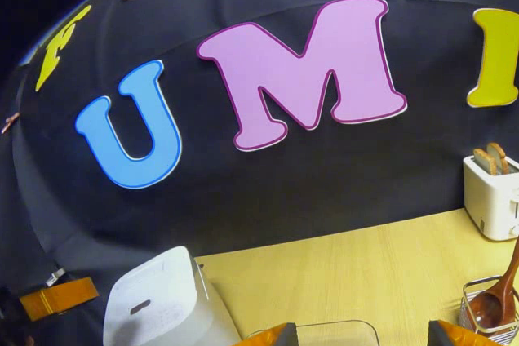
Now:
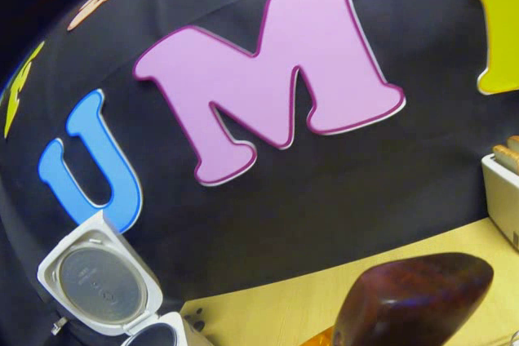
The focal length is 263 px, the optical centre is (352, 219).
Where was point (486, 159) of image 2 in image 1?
[467, 159]
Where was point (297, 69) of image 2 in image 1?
[331, 72]
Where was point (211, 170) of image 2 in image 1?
[248, 139]
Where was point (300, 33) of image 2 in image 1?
[338, 44]
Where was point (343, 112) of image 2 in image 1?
[360, 108]
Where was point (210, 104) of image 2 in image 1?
[259, 88]
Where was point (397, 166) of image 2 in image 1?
[393, 155]
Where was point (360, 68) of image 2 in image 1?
[377, 77]
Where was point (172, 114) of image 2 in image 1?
[224, 91]
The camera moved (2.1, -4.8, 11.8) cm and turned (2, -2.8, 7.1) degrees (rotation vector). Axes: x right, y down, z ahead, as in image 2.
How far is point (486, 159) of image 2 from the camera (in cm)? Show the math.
Same point in image 1: (467, 159)
Lens distortion: too large to triangulate
Depth ~ 49.9 cm
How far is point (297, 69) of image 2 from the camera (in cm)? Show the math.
Same point in image 1: (331, 72)
Lens distortion: too large to triangulate
Depth ~ 30.4 cm
